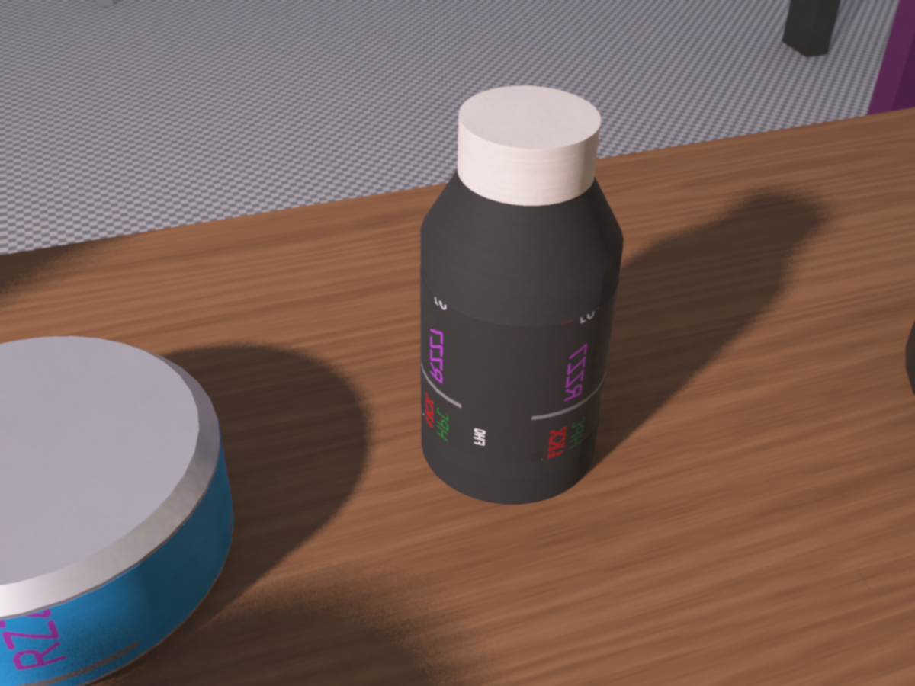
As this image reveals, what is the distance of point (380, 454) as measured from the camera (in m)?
0.269

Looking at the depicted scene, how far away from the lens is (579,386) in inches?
9.39

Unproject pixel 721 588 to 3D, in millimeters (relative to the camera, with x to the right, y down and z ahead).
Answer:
(61, 57, 237)

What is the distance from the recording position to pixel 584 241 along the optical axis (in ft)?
0.715

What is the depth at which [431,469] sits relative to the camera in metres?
0.265

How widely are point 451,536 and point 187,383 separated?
0.073m

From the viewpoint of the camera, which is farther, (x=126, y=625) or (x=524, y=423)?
(x=524, y=423)

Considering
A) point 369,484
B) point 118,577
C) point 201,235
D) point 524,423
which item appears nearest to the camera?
point 118,577

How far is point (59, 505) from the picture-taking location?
0.207 m

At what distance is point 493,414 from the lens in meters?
0.238

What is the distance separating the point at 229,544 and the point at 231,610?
15 mm

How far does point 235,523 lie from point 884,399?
0.183m

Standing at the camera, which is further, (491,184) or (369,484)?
(369,484)

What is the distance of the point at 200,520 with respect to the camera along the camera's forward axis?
21.6 cm

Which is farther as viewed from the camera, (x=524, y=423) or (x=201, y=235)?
(x=201, y=235)

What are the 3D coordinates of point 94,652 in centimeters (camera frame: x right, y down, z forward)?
(-7.3, 6.2, 20.5)

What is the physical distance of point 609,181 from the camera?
38.7cm

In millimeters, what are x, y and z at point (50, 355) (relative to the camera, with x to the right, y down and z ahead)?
(-97, 3, 244)

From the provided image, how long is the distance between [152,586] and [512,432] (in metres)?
0.087

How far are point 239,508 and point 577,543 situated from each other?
84 mm

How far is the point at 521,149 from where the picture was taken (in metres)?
0.204

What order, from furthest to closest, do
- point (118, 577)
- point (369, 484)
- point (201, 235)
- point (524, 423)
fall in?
point (201, 235)
point (369, 484)
point (524, 423)
point (118, 577)
